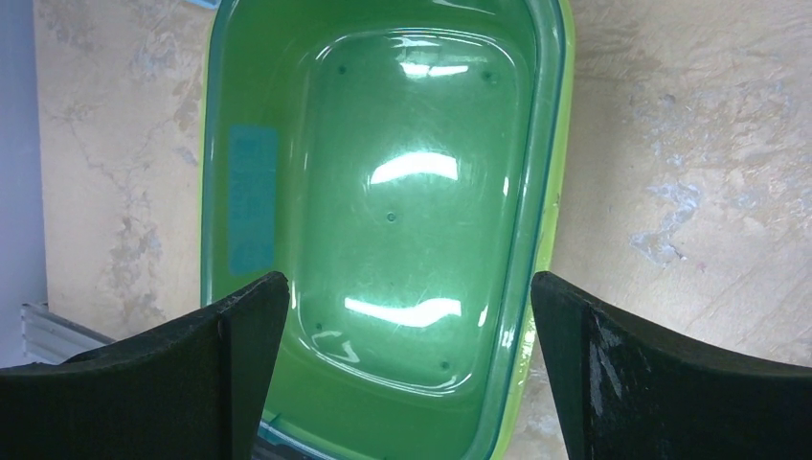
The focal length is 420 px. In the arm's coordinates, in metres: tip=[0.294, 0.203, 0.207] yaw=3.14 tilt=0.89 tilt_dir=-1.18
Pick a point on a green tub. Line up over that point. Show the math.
Green tub: at (387, 104)
Where the gripper would land: (515, 235)
Offset right in the image ≈ -0.108 m
Offset up in the image ≈ 0.107 m
Image right, in the arm's axes = (cos(yaw), sin(yaw)) = (cos(3.14), sin(3.14)) = (-1.000, 0.002)
Image up, in the arm's axes = (-sin(yaw), cos(yaw)) = (-0.002, -1.000)
Move = offset right · image right + offset up · image up = -0.108 · (-1.000, 0.002) + 0.107 · (-0.002, -1.000) = (0.108, -0.107) m
New position = tip + move = (0.294, 0.203) + (0.108, -0.107) = (0.402, 0.096) m
Length of the move = √(0.108² + (-0.107)²) = 0.152 m
Lined up already (within 0.02 m)? 0.152 ≥ 0.02, so no
